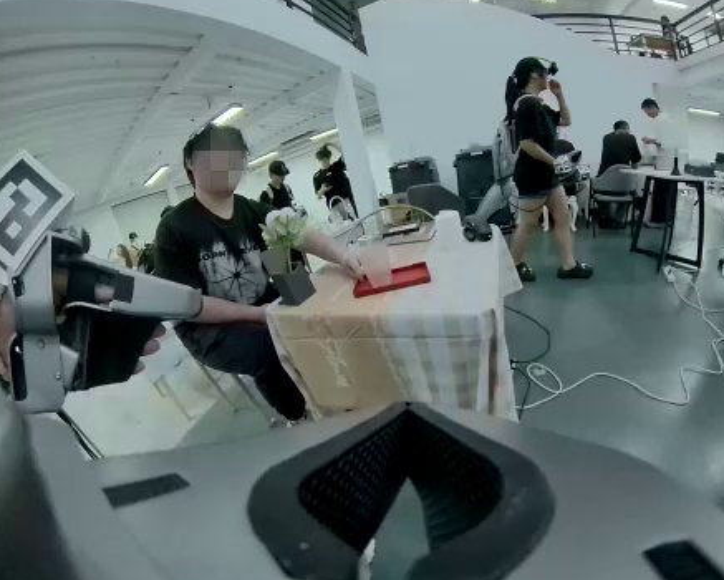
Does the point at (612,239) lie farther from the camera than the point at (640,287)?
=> Yes.
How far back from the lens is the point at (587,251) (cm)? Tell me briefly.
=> About 169.8cm from the camera.
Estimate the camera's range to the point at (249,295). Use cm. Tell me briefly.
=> Somewhere near 96.2cm.
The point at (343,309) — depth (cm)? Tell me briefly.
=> Roughly 58.6cm from the viewpoint.
